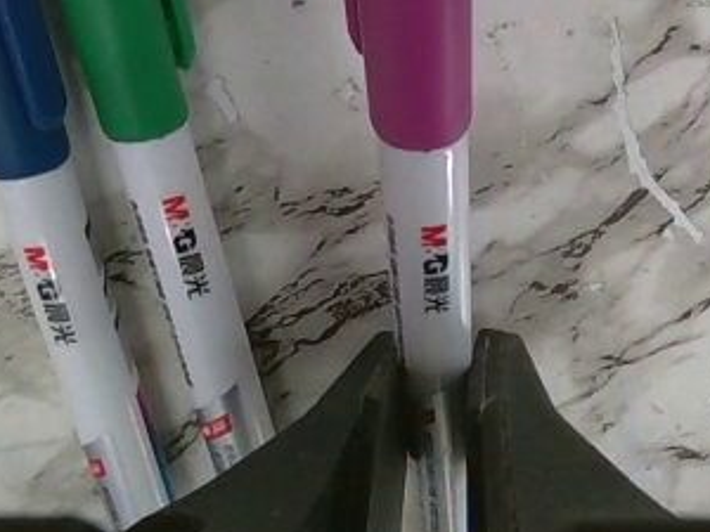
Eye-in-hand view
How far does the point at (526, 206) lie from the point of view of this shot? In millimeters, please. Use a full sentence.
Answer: In camera coordinates, the point at (526, 206) has a depth of 143 mm.
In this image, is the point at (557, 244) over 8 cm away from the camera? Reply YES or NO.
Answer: YES.
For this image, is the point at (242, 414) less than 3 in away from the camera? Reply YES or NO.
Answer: NO.
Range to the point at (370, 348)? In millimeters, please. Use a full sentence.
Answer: The distance between the lens and the point at (370, 348) is 135 mm.
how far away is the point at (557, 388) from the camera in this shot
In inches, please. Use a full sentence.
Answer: The camera sees the point at (557, 388) at a depth of 6.4 in.
